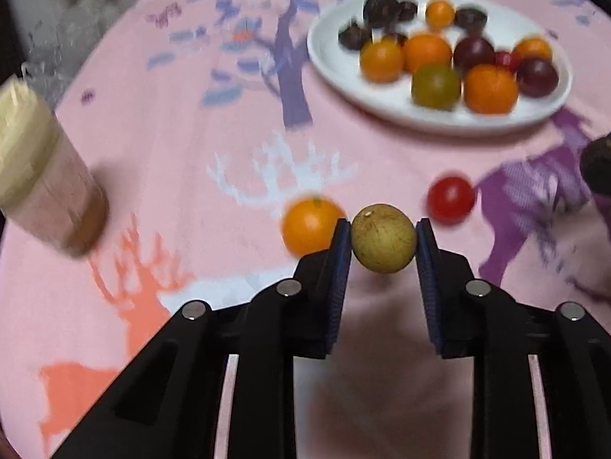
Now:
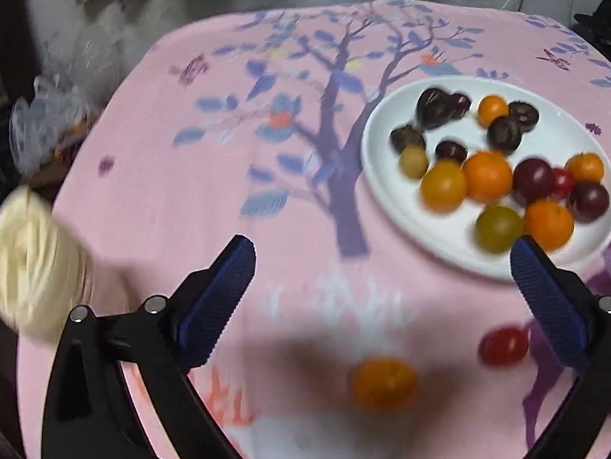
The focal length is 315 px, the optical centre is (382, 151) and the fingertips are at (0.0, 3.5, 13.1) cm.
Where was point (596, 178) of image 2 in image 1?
[543, 57]
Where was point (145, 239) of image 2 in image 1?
[116, 143]
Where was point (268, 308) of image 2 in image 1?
[214, 174]
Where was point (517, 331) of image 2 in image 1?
[460, 180]
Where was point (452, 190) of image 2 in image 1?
[388, 57]
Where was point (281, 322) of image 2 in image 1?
[224, 185]
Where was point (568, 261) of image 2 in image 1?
[515, 125]
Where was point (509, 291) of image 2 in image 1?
[455, 150]
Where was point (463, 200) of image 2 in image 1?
[402, 71]
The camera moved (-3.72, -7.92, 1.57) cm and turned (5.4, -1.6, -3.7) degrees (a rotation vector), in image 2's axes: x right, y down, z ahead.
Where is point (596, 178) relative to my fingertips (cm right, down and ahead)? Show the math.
In image 1: (543, 57)
Lens distortion: too large to triangulate
Depth ≈ 24.7 cm
Right of the camera ≈ 20.2 cm
Down from the camera ≈ 2.5 cm
Offset = (right, down, depth) - fingertips = (20.2, 2.5, 24.7) - (0.0, 3.5, 13.1) = (20.2, -1.0, 11.6) cm
Would closing now pinch that exact spot? no
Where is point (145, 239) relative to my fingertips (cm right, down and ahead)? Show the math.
In image 1: (116, 143)
Lens distortion: too large to triangulate
Depth ≈ 20.6 cm
Right of the camera ≈ -20.3 cm
Down from the camera ≈ 7.5 cm
Offset = (right, down, depth) - fingertips = (-20.3, 7.5, 20.6) - (0.0, 3.5, 13.1) = (-20.3, 4.0, 7.5) cm
Would closing now pinch that exact spot? no
